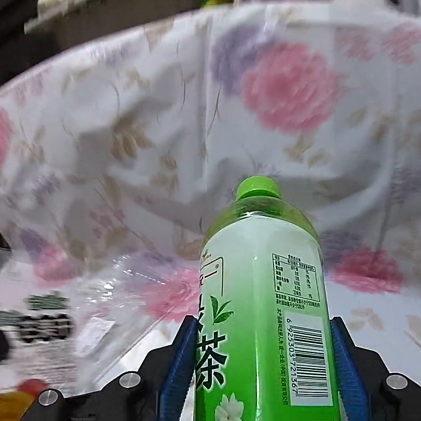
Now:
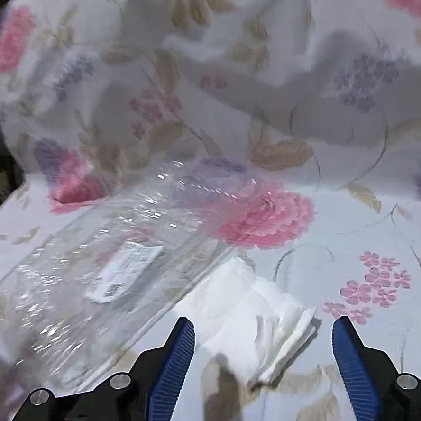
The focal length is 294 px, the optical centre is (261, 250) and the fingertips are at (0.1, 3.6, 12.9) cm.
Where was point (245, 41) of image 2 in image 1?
[162, 171]
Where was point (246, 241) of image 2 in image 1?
[167, 317]
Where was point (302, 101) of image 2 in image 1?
[204, 213]
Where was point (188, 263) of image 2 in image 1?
[129, 333]
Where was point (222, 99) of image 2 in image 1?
[152, 211]
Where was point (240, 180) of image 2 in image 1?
[170, 268]
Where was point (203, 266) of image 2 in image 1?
[139, 334]
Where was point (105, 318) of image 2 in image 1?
[81, 366]
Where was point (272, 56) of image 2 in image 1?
[181, 181]
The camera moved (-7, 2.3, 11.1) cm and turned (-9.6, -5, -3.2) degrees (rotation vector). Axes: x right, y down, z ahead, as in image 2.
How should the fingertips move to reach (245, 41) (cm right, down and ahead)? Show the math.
Same point in image 1: (162, 171)
Lens distortion: too large to triangulate
Estimated depth ≈ 20.2 cm
Right of the camera ≈ -1.4 cm
Down from the camera ≈ -17.6 cm
Offset = (right, down, depth) - fingertips = (-1.4, -17.6, 20.2) - (0.1, 3.6, 12.9) = (-1.5, -21.2, 7.3) cm
Would the fingertips close on that exact spot? no
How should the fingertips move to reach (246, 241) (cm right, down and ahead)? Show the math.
Same point in image 1: (167, 317)
Lens distortion: too large to triangulate
Estimated depth ≈ 22.1 cm
Right of the camera = (x - centre x) * depth / focal length = (246 - 261) * 22.1 / 294 = -1.1 cm
Down from the camera = (y - centre y) * depth / focal length = (241 - 250) * 22.1 / 294 = -0.7 cm
Offset = (right, down, depth) - fingertips = (-1.1, -0.7, 22.1) - (0.1, 3.6, 12.9) = (-1.2, -4.3, 9.2) cm
Would the fingertips close on that exact spot? no
